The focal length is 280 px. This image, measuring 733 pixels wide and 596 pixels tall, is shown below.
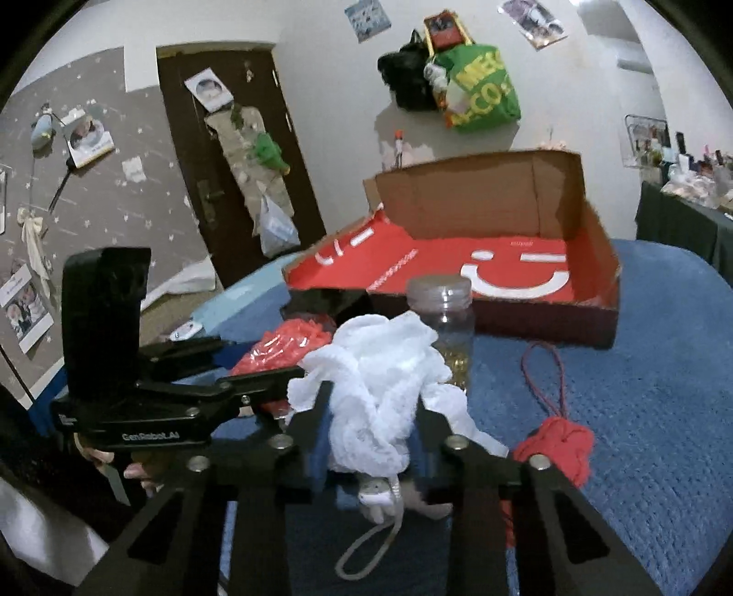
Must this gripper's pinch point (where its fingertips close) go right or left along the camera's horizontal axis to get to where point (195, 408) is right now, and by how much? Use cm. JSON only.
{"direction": "left", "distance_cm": 7.8}

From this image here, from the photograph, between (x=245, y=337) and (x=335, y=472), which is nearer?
(x=335, y=472)

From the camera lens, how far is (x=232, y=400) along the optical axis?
0.411 feet

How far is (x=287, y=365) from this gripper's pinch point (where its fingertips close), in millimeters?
58

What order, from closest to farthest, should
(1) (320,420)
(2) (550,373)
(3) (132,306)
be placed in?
(1) (320,420), (3) (132,306), (2) (550,373)

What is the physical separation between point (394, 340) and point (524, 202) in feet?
1.20

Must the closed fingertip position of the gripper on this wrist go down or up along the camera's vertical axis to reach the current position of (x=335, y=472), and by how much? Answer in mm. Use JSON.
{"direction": "down", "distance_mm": 56}

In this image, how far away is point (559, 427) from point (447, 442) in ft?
0.26

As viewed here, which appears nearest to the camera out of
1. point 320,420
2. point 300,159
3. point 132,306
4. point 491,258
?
point 320,420

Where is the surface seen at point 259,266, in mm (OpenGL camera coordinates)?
(-580, 280, -1413)

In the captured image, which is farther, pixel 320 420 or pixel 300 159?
pixel 300 159

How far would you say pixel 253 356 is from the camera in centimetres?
17.2

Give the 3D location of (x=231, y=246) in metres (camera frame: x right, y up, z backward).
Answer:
(-0.683, 0.360, -1.260)

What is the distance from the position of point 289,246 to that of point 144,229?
744mm

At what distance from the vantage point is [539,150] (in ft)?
0.94

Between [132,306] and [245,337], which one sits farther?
[245,337]

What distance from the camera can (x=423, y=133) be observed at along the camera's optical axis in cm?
110.6

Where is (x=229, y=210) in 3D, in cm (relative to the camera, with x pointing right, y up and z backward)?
(-69.7, 54.5, -122.2)

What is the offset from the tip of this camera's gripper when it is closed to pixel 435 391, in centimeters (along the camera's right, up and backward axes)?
(2.7, 0.7, 2.0)

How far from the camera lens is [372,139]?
1.26 meters

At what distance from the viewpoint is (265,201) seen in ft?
4.23

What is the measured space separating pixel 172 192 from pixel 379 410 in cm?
133.6

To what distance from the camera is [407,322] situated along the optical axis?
0.419 feet

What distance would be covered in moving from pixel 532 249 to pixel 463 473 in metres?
0.37

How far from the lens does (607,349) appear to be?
0.517ft

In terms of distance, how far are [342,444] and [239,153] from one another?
1548mm

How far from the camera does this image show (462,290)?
0.489 feet
